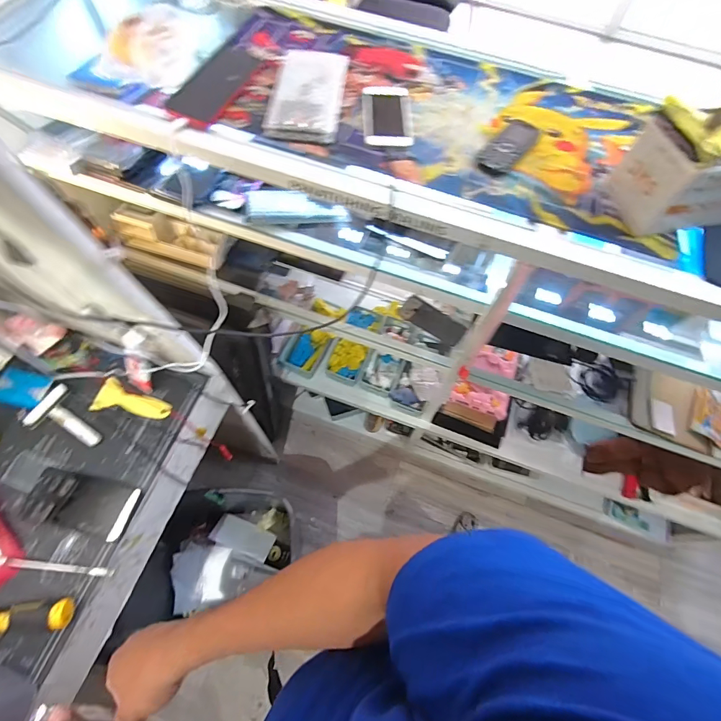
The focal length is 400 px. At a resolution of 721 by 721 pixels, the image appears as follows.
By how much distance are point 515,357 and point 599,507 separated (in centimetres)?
59.4

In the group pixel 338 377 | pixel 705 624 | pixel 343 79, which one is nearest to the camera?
pixel 343 79

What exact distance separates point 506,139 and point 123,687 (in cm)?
76.7

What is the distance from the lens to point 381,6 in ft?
6.633

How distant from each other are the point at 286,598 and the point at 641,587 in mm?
1383

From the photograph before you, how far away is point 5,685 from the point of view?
1.597ft

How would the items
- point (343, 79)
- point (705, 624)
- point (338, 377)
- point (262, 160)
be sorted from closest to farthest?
point (262, 160), point (343, 79), point (338, 377), point (705, 624)

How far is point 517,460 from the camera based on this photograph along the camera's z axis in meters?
1.152

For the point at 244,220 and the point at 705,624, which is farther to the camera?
the point at 705,624

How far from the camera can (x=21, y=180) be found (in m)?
0.353

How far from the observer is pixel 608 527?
50.04 inches

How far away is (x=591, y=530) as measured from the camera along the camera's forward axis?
128.9cm

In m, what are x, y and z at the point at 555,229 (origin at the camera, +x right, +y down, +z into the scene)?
(0.239, -0.160, 0.490)

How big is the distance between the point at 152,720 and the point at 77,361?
3.413 feet

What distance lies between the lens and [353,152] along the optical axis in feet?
1.708

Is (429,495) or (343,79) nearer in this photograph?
(343,79)

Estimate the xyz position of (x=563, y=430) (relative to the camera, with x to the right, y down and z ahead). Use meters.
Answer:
(0.570, 0.196, 1.124)

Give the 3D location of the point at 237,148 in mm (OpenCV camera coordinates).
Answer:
(-157, -270, 510)

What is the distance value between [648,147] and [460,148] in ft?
0.709

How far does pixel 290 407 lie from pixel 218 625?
42.14 inches

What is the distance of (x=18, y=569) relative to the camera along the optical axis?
1.802ft

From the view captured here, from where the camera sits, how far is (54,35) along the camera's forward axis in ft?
2.675

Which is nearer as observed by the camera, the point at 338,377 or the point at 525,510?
the point at 338,377
